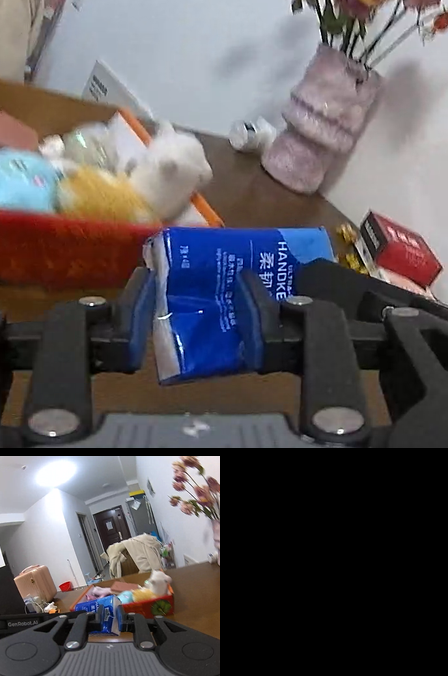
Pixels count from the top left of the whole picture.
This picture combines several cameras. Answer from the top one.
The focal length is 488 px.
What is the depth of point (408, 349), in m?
0.079
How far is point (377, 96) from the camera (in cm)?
80.0
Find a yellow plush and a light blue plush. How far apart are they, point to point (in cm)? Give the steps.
Yellow plush: at (103, 196), depth: about 37.6 cm
Light blue plush: at (5, 180), depth: about 34.8 cm
Offset across the image: about 7.2 cm
Depth offset = 37.6 - 34.8 = 2.8 cm
Distance = sqrt(offset across the image^2 + depth offset^2) = sqrt(7.2^2 + 2.8^2) = 7.7 cm
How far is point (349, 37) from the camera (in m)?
0.739
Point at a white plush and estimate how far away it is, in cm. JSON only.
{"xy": [174, 167], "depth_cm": 38.8}
